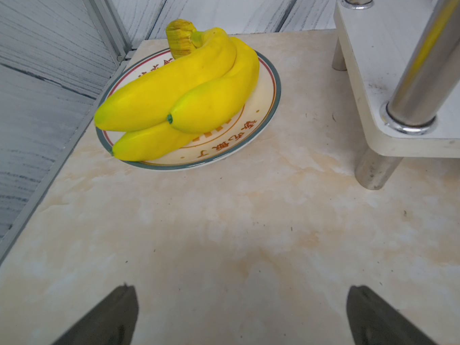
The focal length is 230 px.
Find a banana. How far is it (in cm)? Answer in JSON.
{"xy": [214, 101], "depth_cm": 18.3}
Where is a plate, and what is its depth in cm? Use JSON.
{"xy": [218, 143], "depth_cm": 21.8}
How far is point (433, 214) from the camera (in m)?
0.17
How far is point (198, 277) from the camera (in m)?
0.16
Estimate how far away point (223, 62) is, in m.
0.20
